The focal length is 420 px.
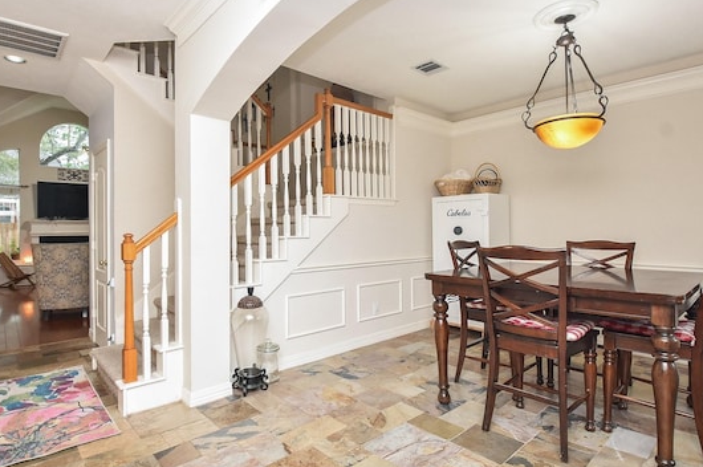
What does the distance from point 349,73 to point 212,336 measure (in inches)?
101

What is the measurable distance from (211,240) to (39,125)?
921 centimetres

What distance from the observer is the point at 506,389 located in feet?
7.85

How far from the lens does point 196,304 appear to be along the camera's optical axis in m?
2.81

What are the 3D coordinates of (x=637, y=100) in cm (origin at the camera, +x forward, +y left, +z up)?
(392, -261, 122)

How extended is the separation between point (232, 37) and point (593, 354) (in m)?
2.65

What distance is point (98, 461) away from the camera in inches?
83.5

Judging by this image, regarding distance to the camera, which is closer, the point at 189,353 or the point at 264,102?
the point at 189,353

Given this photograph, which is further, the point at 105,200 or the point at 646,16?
the point at 105,200

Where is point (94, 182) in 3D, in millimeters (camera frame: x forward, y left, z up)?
(4312, 2651, 526)

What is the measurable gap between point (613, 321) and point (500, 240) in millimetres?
2226

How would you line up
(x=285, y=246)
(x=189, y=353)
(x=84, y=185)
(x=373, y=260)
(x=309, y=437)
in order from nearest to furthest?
(x=309, y=437) → (x=189, y=353) → (x=285, y=246) → (x=373, y=260) → (x=84, y=185)

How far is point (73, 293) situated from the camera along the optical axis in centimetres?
517

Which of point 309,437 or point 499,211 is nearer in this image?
point 309,437

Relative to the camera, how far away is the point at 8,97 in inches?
251

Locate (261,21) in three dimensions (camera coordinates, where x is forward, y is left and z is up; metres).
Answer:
(2.12, 0.45, 1.07)

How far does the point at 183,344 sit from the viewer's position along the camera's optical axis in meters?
2.87

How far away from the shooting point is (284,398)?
9.47 ft

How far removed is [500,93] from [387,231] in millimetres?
1877

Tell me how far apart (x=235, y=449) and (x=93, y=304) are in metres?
3.08

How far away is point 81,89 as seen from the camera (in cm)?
397

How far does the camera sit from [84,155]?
9731 millimetres

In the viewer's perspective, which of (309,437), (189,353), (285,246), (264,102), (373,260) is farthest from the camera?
(264,102)
